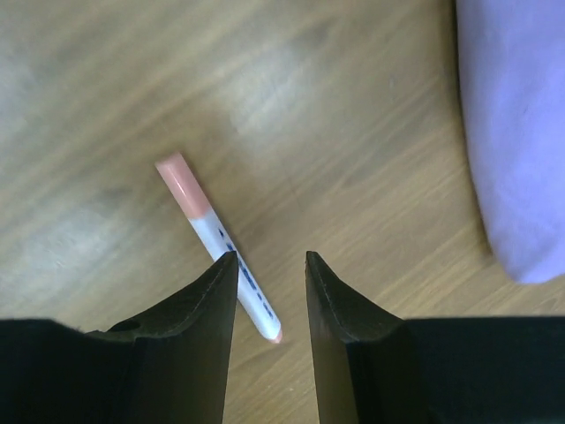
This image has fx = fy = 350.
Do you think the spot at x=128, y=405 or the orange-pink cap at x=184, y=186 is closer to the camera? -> The spot at x=128, y=405
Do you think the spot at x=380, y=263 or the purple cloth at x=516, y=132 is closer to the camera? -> The purple cloth at x=516, y=132
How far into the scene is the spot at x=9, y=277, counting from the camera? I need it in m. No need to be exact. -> About 0.16 m
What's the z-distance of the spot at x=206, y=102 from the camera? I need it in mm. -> About 155 mm
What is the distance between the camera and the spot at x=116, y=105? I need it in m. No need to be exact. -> About 0.14 m
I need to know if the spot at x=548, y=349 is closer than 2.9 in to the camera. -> Yes
